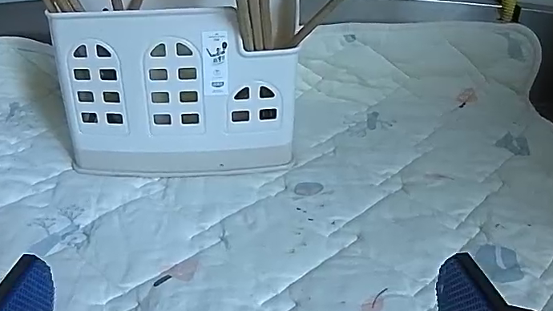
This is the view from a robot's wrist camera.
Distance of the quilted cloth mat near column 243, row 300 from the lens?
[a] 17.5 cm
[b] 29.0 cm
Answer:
b
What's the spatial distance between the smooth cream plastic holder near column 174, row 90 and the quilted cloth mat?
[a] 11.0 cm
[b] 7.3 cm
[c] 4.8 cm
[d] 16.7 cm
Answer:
d
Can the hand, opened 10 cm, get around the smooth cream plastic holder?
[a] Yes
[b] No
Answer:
b
